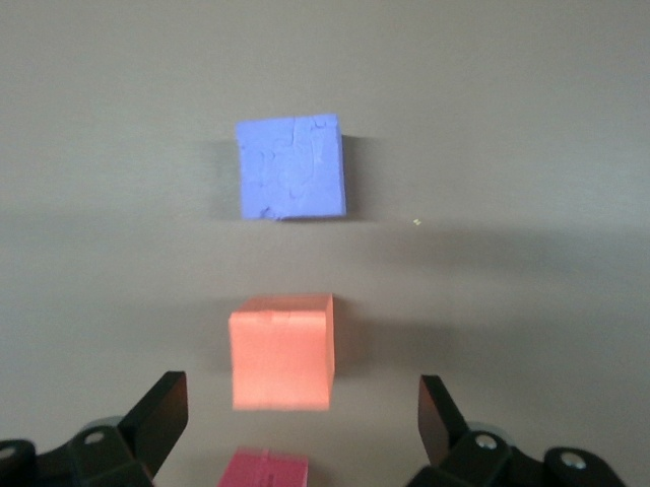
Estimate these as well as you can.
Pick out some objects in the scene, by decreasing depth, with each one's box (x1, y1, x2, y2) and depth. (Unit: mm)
orange cube: [230, 294, 335, 410]; 245 mm
blue cube: [236, 115, 346, 220]; 233 mm

